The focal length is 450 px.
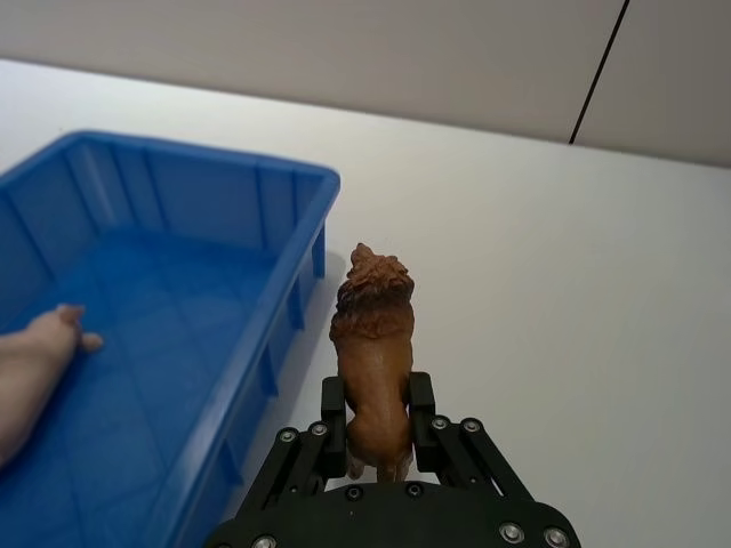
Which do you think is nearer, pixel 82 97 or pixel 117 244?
pixel 117 244

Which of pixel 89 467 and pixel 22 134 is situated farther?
pixel 22 134

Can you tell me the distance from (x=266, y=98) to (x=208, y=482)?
1.483ft

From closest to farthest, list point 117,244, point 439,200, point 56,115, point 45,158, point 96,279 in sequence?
point 45,158, point 96,279, point 117,244, point 439,200, point 56,115

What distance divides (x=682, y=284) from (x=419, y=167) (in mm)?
233

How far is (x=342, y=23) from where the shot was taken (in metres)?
0.452

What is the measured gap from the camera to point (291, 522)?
103 millimetres

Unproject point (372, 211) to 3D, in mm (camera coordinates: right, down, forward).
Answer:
(8, -51, 369)

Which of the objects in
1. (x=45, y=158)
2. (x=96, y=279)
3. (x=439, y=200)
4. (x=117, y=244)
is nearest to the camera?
(x=45, y=158)

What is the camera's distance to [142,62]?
51.9 cm

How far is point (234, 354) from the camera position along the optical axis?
0.171 m

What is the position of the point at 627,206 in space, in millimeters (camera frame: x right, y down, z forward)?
(237, -62, 401)

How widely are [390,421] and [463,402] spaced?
0.103 meters

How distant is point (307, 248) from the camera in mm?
224

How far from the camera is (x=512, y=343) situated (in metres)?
0.279

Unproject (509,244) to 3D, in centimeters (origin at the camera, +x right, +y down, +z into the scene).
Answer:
(11.4, -2.3, 35.0)

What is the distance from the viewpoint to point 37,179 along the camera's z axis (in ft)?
0.842

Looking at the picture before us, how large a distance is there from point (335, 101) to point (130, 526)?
446mm

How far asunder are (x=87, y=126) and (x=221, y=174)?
0.836ft

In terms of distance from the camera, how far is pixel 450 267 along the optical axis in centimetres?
32.6

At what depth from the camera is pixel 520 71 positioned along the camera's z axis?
450mm

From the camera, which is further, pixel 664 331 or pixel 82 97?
pixel 82 97

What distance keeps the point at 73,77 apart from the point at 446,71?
425 mm
